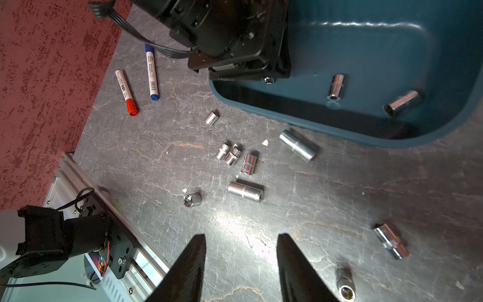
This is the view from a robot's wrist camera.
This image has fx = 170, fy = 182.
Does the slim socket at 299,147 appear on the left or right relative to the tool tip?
Right!
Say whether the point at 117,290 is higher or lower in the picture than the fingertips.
In the picture, the point at 117,290 appears lower than the fingertips.
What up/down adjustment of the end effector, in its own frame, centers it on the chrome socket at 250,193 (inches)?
You'd move 2.5 inches down.
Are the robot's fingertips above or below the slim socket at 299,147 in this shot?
The robot's fingertips appear below the slim socket at 299,147 in the shot.
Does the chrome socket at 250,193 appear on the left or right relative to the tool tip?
Right!
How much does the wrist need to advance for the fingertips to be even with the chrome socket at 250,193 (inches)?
4.5 inches ahead.
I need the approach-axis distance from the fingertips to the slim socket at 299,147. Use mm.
About 126 millimetres along the axis.
